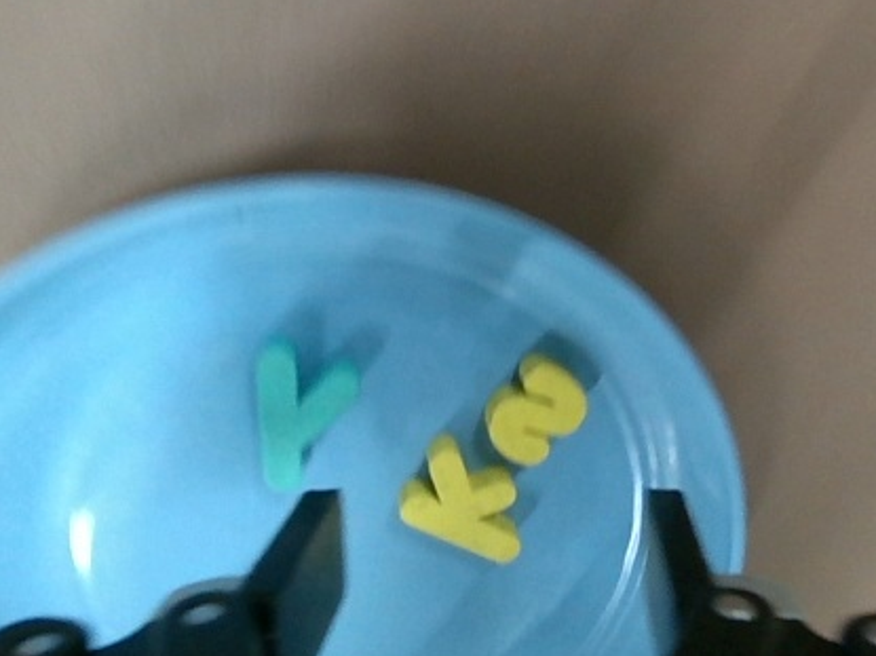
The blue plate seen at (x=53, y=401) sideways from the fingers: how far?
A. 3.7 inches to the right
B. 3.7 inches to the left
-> B.
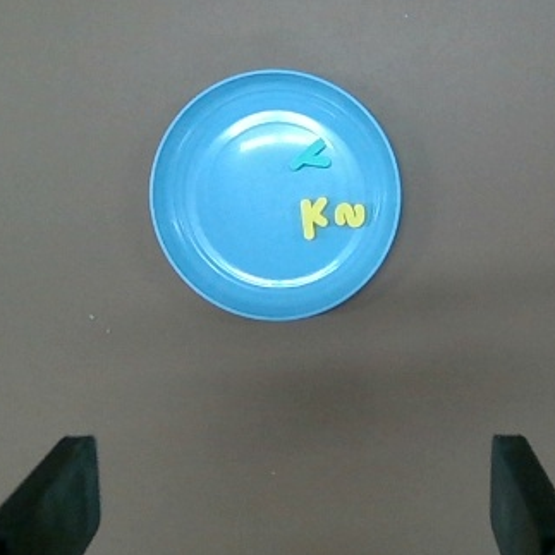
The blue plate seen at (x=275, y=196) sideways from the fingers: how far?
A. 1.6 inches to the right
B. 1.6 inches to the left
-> B.
